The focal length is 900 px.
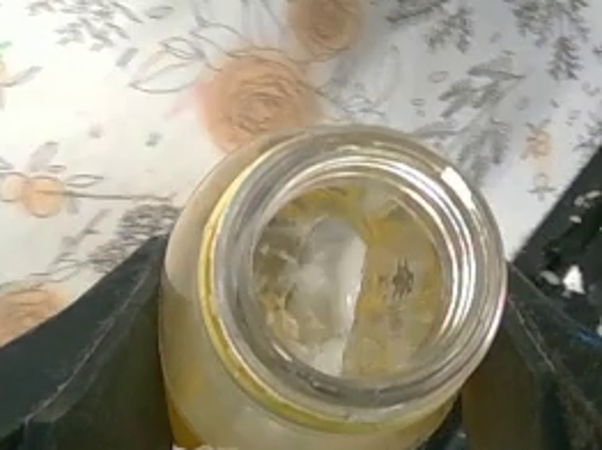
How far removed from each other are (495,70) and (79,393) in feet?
0.916

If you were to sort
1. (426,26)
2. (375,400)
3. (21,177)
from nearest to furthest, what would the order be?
(375,400) < (21,177) < (426,26)

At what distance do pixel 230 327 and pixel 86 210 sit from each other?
0.187 m

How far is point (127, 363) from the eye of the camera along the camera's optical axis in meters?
0.103

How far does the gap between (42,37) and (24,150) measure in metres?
0.036

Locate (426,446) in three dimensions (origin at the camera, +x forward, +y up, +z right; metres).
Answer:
(0.337, -0.081, 0.046)

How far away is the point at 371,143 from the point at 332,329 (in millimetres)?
26

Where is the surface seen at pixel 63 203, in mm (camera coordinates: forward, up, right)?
(288, 7, -75)

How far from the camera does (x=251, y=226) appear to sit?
0.118 metres

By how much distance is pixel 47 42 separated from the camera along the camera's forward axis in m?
0.286

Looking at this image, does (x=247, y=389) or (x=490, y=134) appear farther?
(x=490, y=134)

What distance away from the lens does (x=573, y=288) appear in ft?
1.161

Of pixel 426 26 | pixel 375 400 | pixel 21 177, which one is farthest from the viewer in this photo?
pixel 426 26

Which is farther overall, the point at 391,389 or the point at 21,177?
the point at 21,177

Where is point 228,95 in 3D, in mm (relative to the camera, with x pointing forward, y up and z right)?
(305, 44, -24)

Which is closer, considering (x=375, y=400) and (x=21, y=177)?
(x=375, y=400)

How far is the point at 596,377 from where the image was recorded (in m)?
0.090

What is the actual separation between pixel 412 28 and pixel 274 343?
235 millimetres

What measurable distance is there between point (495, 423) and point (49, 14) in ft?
0.732

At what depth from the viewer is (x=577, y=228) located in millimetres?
357

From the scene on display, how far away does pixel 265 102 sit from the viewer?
0.310 m

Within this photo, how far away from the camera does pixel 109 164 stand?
0.959 ft

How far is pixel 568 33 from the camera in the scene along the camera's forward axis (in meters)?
0.349
